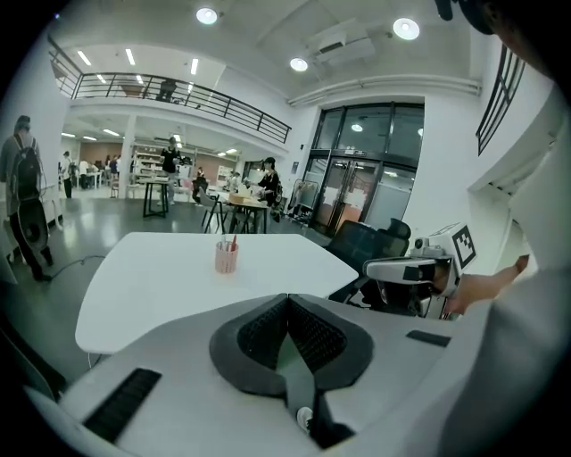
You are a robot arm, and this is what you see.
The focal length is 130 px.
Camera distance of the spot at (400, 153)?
2.57 m from the camera.
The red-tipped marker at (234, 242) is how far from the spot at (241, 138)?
Looks like 4.76 m.
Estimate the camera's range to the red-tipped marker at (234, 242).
I'd say 0.50 m.
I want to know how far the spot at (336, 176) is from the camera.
Its depth is about 3.92 m.
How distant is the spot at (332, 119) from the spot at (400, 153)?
About 2.82 m apart.
